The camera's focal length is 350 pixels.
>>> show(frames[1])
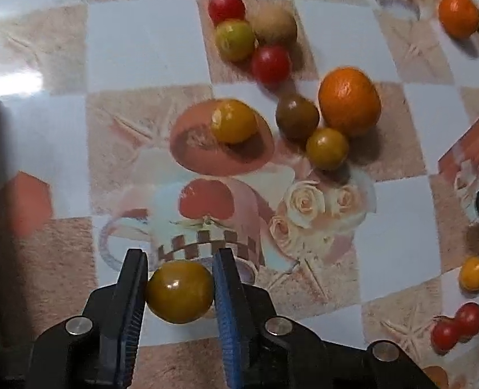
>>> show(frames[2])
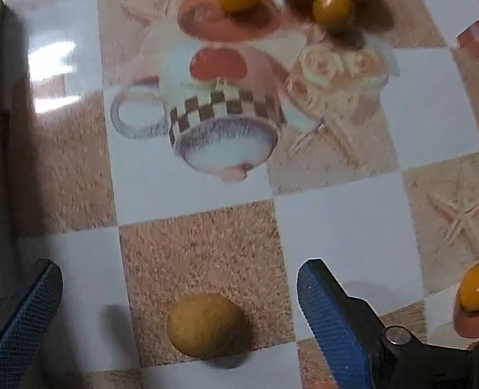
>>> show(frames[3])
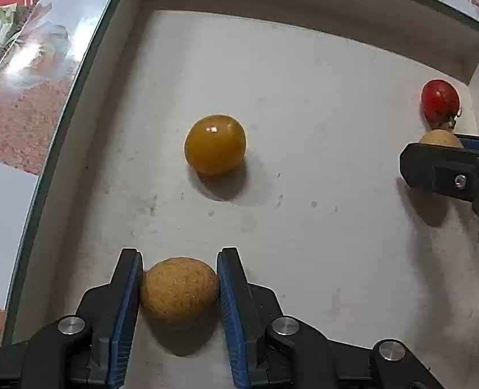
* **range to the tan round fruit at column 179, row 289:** 0.11 m
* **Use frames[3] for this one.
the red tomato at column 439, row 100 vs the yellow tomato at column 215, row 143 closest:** the yellow tomato
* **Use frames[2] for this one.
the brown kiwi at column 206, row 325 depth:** 0.12 m
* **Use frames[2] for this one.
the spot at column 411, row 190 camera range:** 0.16 m
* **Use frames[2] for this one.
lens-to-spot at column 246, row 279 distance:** 0.14 m
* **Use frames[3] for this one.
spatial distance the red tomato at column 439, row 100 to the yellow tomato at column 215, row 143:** 0.12 m
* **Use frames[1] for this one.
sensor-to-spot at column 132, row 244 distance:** 0.16 m
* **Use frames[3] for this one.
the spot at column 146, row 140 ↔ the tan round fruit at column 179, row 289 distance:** 0.07 m
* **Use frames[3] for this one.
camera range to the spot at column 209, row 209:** 0.14 m
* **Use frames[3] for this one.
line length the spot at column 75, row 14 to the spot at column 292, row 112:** 0.13 m
